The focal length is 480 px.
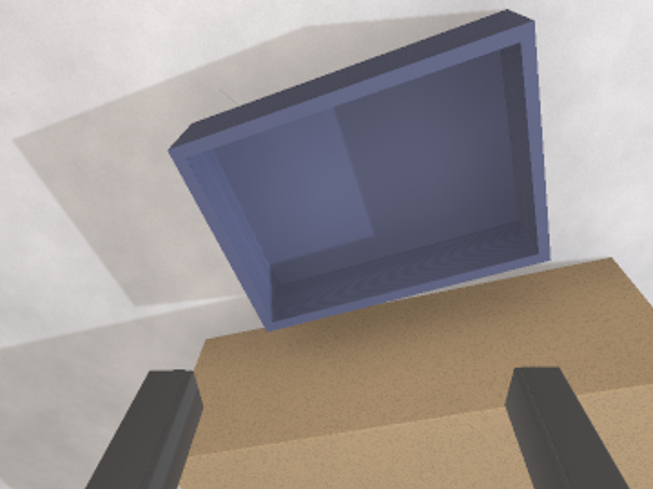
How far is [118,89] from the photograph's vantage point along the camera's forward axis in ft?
0.756

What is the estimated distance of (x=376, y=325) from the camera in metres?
0.260

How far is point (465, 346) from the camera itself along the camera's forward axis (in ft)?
0.741

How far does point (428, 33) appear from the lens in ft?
0.700

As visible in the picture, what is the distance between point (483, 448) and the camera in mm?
200

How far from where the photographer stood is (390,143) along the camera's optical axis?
0.232m

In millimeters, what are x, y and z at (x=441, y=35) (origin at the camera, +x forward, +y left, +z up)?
(208, -47, 80)

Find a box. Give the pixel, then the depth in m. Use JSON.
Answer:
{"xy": [427, 428], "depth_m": 0.195}

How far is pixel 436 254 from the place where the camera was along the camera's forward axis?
0.244m

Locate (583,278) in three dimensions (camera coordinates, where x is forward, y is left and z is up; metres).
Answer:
(0.246, -0.134, -0.019)

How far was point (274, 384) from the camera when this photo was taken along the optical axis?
0.789 feet

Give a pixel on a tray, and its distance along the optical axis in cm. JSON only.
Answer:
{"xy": [380, 174], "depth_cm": 23.8}
